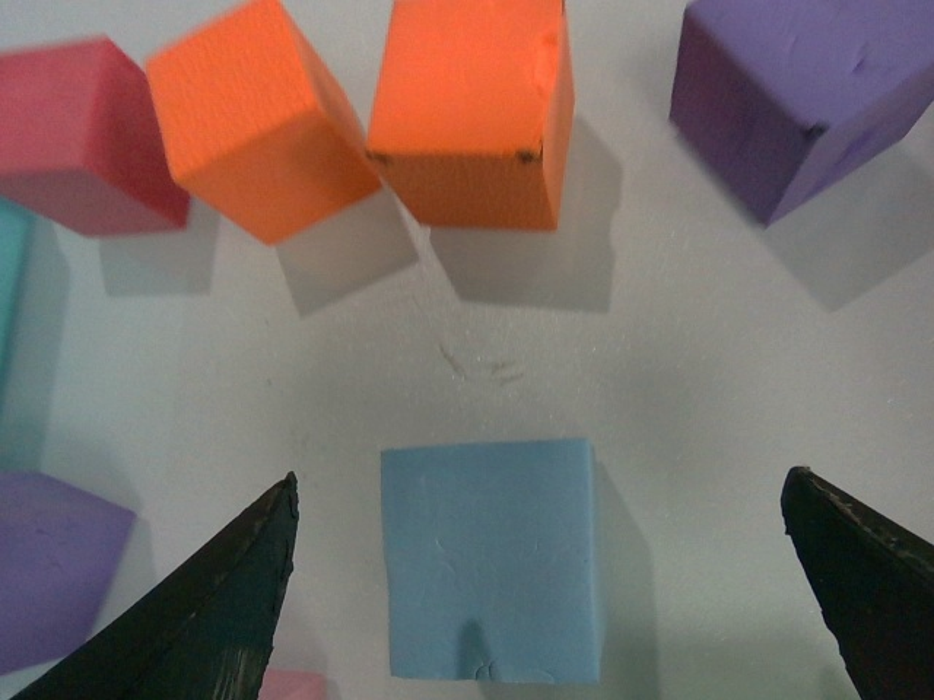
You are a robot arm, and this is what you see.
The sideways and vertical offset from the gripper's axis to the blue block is 2mm to the left and 54mm down.
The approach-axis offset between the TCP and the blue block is 30mm.
